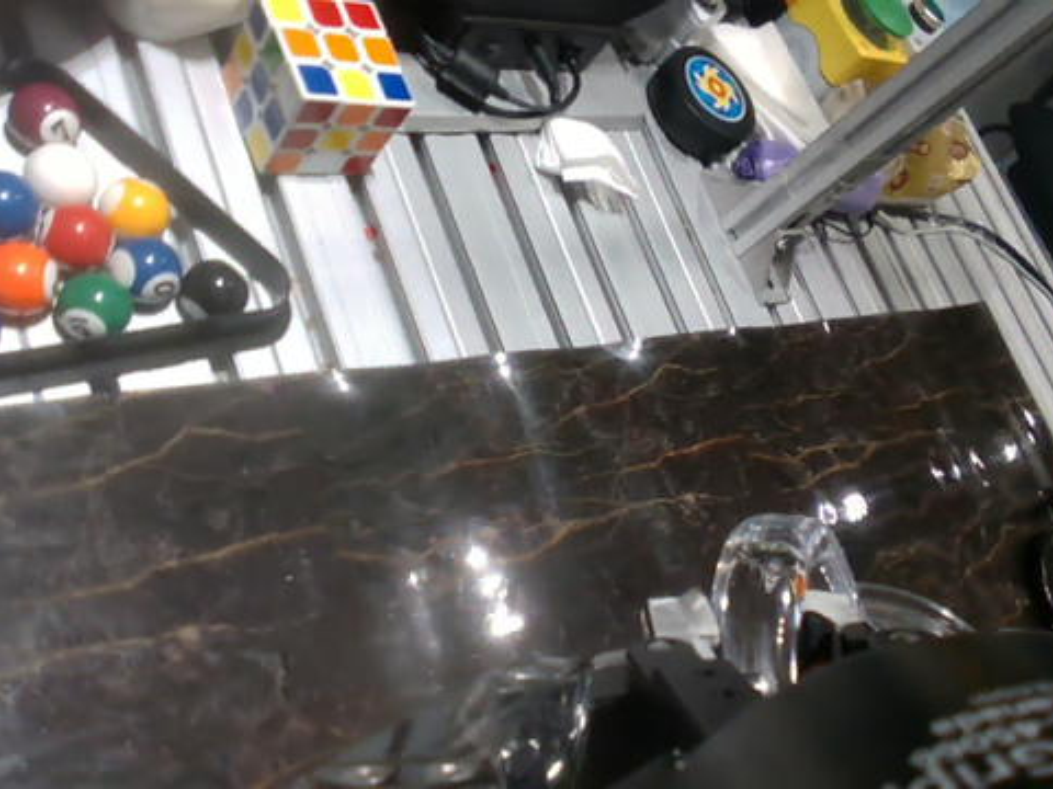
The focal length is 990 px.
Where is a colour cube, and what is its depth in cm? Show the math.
Location: (312, 75)
Opposite edges: (227, 87), (406, 87)
Apparent span = 406 - 227 = 179 px
True span ~ 8.2 cm
Distance from the camera = focal length * true span / apparent span = 990 * 8.2 / 179 = 45.4 cm
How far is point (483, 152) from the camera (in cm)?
54.7
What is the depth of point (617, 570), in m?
0.46
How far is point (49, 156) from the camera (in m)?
0.37
